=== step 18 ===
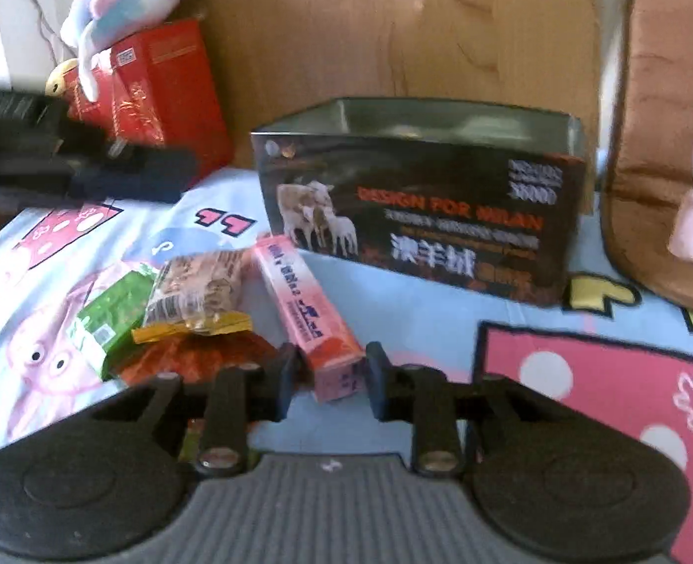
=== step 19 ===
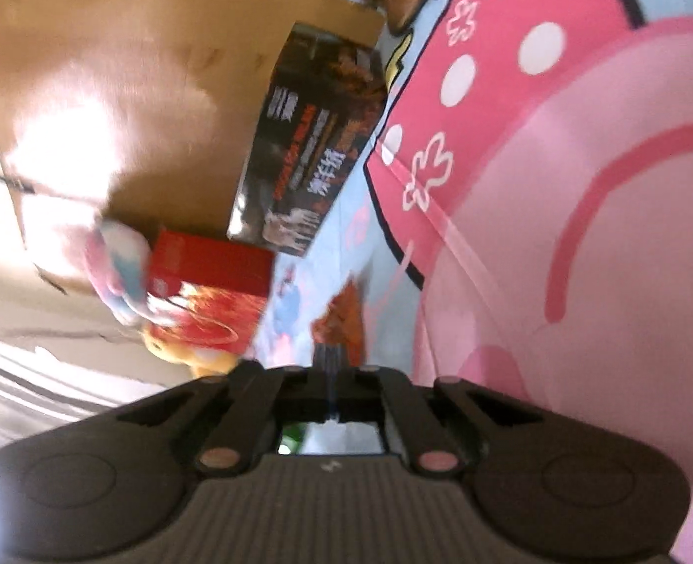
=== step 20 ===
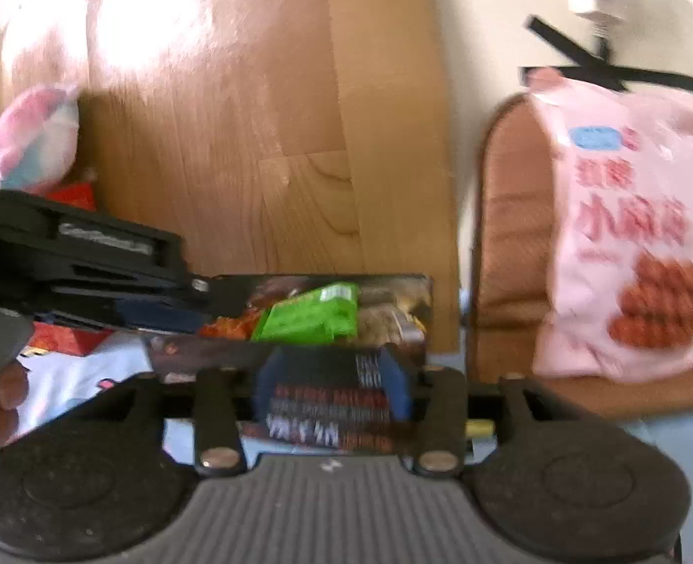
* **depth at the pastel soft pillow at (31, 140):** 265 millimeters
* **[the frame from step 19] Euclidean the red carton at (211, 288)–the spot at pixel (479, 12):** 499 millimeters
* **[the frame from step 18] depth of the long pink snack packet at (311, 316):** 146 millimeters
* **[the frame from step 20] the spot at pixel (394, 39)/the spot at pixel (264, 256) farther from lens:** The spot at pixel (264, 256)
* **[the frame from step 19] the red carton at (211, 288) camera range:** 531 millimeters
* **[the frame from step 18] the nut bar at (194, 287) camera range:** 179 millimeters
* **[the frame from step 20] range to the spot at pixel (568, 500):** 43 millimeters
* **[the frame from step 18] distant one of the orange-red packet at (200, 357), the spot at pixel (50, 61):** The spot at pixel (50, 61)
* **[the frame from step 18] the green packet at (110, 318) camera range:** 185 millimeters
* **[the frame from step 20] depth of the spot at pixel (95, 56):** 319 millimeters
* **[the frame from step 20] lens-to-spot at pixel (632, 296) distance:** 206 millimeters
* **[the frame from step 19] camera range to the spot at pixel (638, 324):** 65 millimeters
